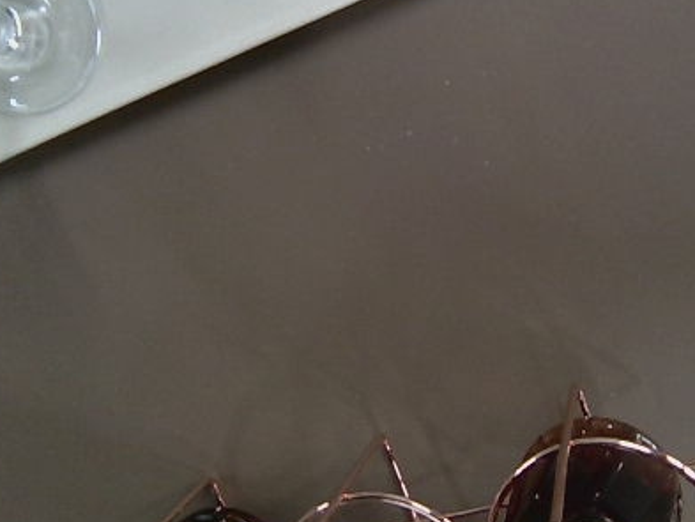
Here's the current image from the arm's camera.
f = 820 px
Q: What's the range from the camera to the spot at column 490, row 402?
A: about 14.7 inches
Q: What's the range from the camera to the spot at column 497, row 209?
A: about 13.7 inches
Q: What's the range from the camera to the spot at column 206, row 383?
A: about 15.2 inches
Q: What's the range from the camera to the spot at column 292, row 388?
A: about 15.1 inches
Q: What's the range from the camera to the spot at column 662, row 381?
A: about 14.2 inches
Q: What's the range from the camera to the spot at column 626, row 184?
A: about 13.3 inches
